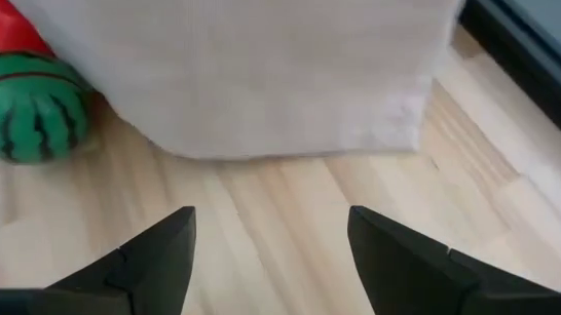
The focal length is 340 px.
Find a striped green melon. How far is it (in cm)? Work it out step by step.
Position in the image: (24, 93)
Opposite edges: (24, 52), (24, 162)
Span in pixels = 162 - 52 = 110 px
Real span ≈ 5.7 cm
Distance = focal length · real span / span in pixels = 340 · 5.7 / 110 = 17.6 cm
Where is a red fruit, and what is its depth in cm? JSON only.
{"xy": [0, 32], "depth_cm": 18.7}
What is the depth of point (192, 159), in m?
0.204
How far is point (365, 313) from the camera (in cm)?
16.8
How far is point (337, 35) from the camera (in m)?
0.136
